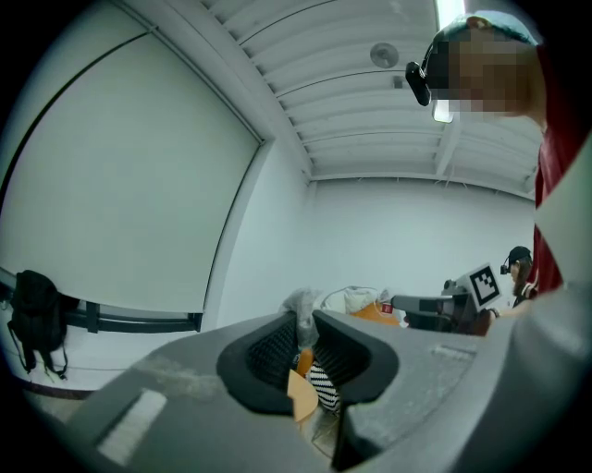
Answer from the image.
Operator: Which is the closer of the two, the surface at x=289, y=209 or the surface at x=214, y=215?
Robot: surface at x=214, y=215
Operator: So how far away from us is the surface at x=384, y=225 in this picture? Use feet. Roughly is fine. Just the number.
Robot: 6
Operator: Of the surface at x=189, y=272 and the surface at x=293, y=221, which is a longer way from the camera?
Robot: surface at x=293, y=221
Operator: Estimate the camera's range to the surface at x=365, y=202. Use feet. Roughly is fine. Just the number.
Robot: 6
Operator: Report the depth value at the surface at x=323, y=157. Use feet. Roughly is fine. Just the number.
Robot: 7
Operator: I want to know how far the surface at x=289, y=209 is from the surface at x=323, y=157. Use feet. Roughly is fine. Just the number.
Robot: 3
